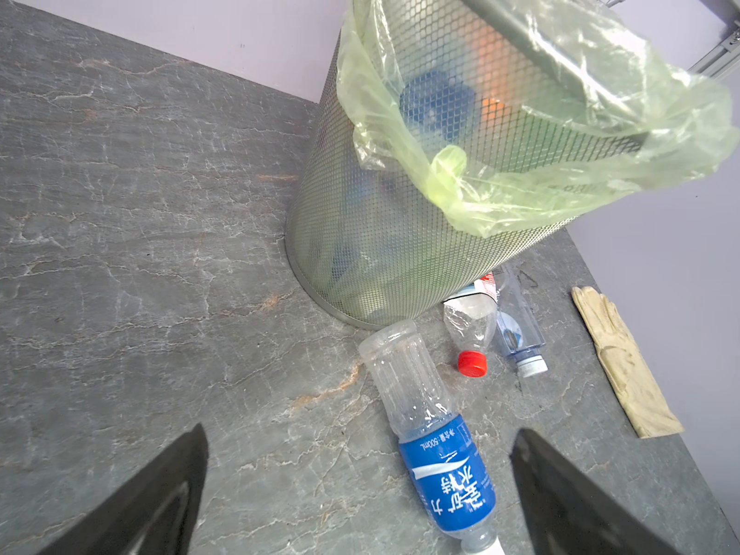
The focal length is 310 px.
sensor-to-bin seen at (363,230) distance: 251 mm
the blue-label bottle left-right relation to gripper: Right
the bin alignment move from the tool axis: Right by 13 mm / up by 4 mm
